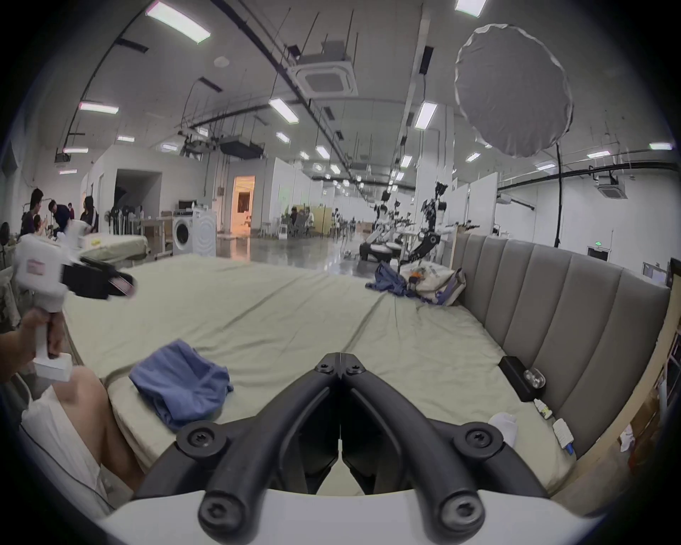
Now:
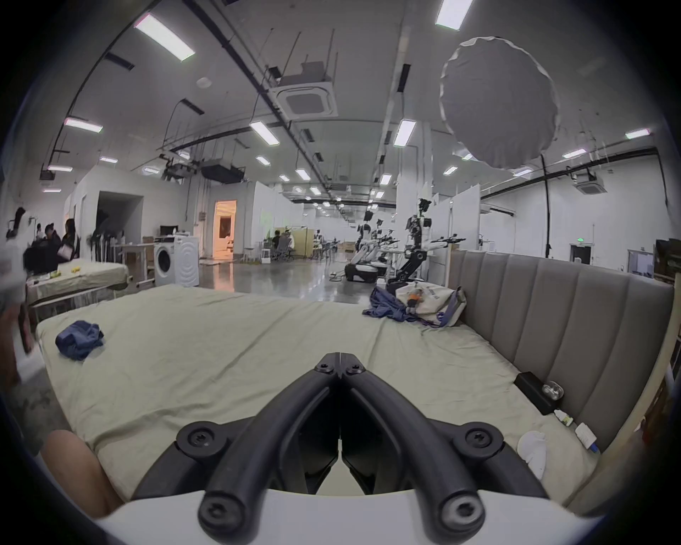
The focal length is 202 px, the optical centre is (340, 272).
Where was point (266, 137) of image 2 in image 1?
[286, 114]
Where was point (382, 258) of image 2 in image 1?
[398, 240]
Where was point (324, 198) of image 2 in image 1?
[344, 177]
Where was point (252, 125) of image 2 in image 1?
[271, 102]
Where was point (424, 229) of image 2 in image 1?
[438, 212]
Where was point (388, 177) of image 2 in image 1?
[409, 159]
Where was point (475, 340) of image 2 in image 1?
[469, 321]
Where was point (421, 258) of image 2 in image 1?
[434, 242]
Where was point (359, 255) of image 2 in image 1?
[374, 235]
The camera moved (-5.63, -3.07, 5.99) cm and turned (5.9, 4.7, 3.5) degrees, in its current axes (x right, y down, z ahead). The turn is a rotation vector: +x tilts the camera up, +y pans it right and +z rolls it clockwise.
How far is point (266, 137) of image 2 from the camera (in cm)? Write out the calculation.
Match in image 1: (286, 114)
Lens distortion: too large to triangulate
Depth by eye ≈ 409.1 cm
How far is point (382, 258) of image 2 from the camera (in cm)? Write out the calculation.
Match in image 1: (398, 240)
Lens distortion: small
Without the rotation = (398, 240) rotated by (-5.9, -4.7, -3.5) degrees = (379, 259)
Disparity in x = 379 - 382 = -3 px, too small to triangulate
Depth by eye ≈ 526.9 cm
